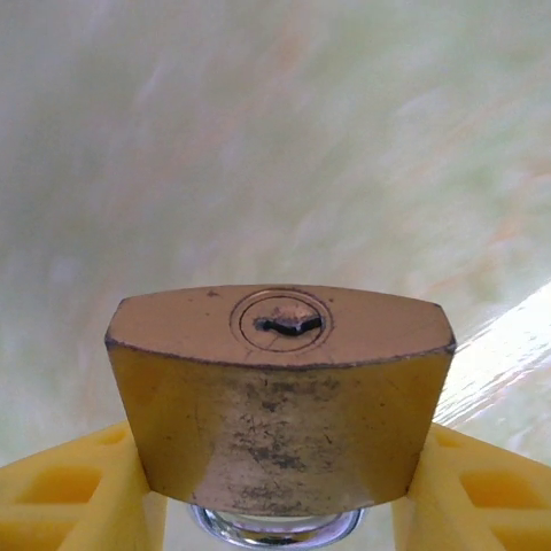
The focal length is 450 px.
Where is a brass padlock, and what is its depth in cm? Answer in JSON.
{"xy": [279, 389], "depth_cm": 5.9}
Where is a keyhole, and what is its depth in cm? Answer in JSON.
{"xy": [282, 321], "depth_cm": 6.3}
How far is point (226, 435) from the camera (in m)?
0.066
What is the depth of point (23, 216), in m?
0.188
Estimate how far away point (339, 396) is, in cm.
6.1
